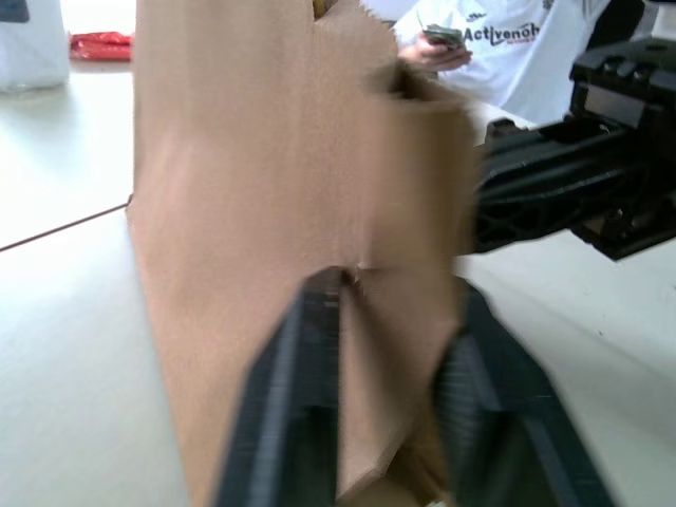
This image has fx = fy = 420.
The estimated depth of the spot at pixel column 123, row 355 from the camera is 17.3 cm.
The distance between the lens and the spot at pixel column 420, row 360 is 7.4 cm.
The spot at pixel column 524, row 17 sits 85.7 cm from the camera.
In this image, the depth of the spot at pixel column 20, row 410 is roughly 14.9 cm.
